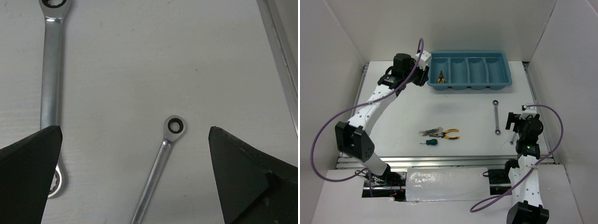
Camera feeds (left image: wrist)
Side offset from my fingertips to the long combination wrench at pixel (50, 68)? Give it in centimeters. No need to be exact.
Left: 9 cm
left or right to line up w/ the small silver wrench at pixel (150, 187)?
Right
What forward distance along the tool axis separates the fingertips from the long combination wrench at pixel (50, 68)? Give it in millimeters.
122 mm
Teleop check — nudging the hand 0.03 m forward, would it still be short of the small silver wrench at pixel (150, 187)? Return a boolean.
False
